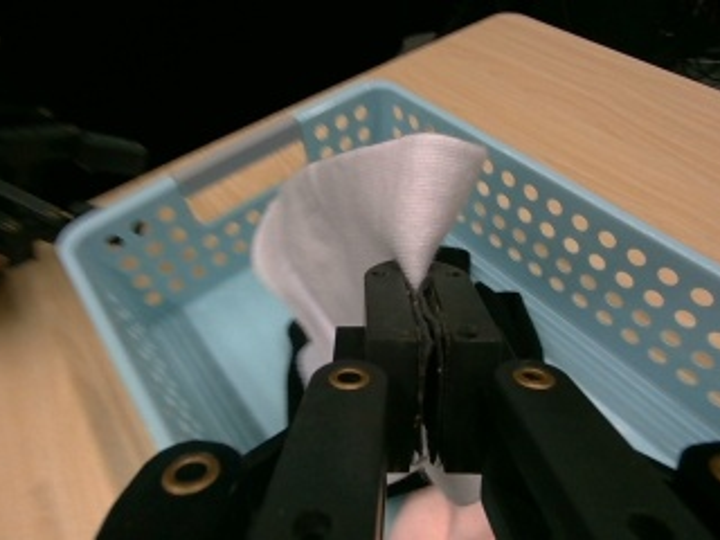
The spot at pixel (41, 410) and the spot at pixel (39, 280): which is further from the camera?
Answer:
My answer is the spot at pixel (39, 280).
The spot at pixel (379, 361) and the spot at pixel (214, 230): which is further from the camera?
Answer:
My answer is the spot at pixel (214, 230).
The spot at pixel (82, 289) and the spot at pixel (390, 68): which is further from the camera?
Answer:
My answer is the spot at pixel (390, 68).
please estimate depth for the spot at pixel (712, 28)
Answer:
Looks like 151.0 cm.
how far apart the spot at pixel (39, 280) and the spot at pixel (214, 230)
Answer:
I'd say 14.9 cm.
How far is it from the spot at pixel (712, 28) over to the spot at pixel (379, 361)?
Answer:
They're about 197.1 cm apart.
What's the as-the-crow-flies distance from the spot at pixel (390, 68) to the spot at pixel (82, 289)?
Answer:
I'd say 37.1 cm.
